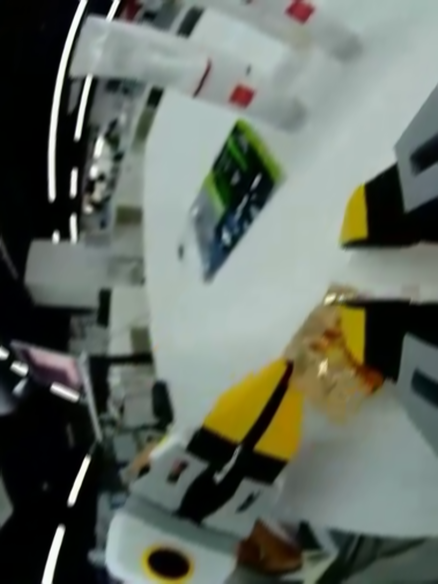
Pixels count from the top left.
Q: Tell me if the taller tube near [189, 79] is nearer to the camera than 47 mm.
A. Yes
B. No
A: B. No
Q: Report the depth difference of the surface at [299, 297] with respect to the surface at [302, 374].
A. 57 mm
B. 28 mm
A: A. 57 mm
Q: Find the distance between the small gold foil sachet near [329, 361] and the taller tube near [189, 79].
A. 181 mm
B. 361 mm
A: A. 181 mm
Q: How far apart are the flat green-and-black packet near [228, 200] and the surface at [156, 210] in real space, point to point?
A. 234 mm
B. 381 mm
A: B. 381 mm
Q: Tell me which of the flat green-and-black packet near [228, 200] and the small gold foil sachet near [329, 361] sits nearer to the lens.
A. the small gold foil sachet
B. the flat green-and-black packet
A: A. the small gold foil sachet
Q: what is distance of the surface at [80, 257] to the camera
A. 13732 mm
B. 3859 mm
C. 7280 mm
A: B. 3859 mm
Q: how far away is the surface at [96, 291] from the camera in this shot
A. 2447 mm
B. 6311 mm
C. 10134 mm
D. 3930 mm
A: D. 3930 mm
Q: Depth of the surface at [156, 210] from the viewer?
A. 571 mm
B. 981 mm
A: A. 571 mm
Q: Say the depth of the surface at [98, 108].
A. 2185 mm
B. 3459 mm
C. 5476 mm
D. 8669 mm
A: B. 3459 mm
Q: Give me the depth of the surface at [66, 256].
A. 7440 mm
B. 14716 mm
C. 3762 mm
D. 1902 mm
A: C. 3762 mm
